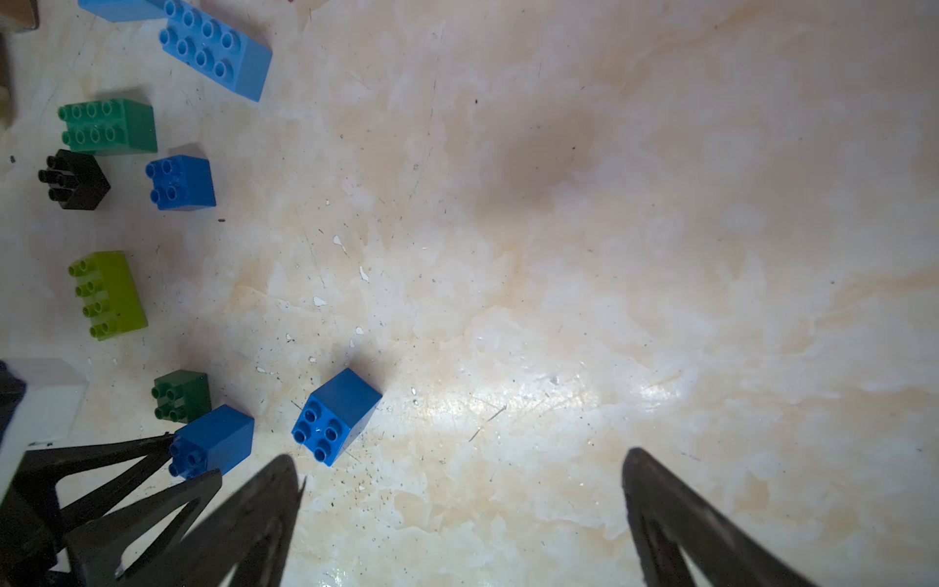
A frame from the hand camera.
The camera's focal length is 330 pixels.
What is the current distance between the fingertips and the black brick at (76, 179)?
approx. 0.360 m
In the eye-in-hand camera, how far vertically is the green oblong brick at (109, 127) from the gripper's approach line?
0.075 m up
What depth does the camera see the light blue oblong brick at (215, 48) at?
approx. 0.205 m
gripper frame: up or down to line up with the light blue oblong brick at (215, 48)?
up
